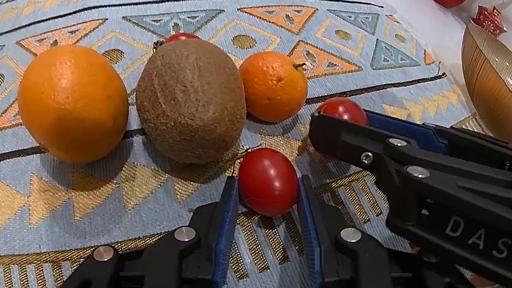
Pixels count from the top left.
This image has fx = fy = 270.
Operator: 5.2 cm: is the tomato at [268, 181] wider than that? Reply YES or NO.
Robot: NO.
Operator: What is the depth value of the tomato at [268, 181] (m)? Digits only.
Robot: 0.109
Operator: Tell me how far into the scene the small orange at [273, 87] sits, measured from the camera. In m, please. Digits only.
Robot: 0.138
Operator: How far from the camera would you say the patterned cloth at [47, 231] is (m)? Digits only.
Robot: 0.087
